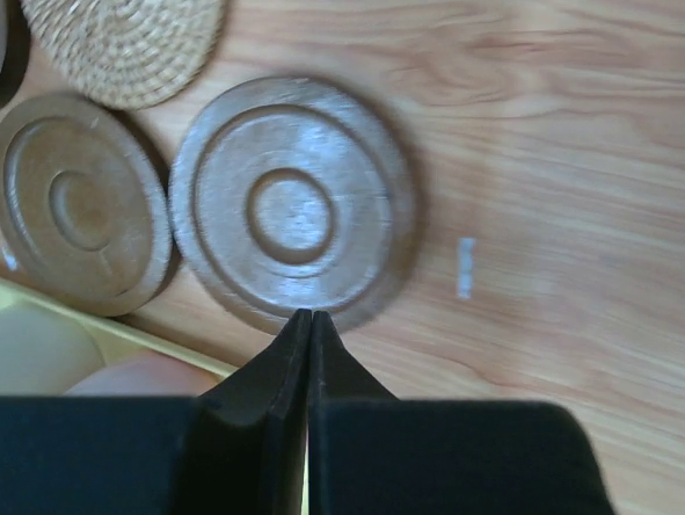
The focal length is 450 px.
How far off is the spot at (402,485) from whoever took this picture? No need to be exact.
1 in
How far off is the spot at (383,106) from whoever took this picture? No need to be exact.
7 in
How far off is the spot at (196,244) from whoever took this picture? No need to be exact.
8 in
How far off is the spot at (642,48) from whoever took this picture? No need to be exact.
6 in
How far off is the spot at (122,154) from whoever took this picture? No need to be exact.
8 in
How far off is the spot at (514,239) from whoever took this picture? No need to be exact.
7 in
